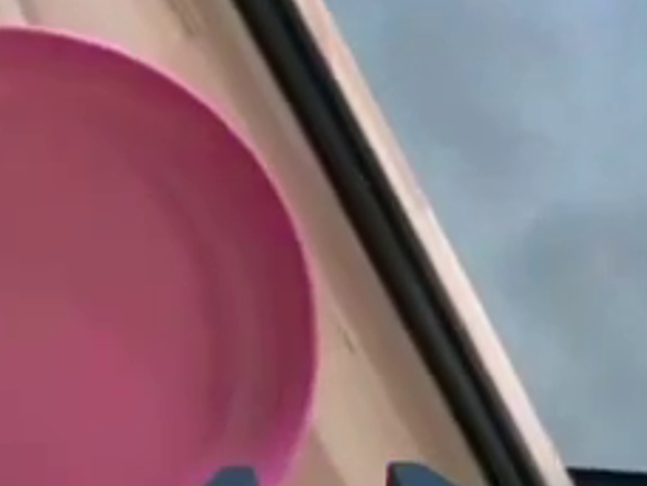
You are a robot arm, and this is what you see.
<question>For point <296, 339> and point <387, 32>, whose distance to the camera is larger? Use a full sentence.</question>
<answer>Of point <296, 339> and point <387, 32>, the more remote from the camera is point <387, 32>.</answer>
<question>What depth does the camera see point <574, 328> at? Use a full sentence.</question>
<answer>The range from the camera to point <574, 328> is 1.55m.</answer>
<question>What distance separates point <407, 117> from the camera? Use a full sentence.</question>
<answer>The distance from the camera to point <407, 117> comes out to 1.51m.</answer>
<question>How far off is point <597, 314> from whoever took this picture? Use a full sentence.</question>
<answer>The scene depth at point <597, 314> is 1.58m.</answer>
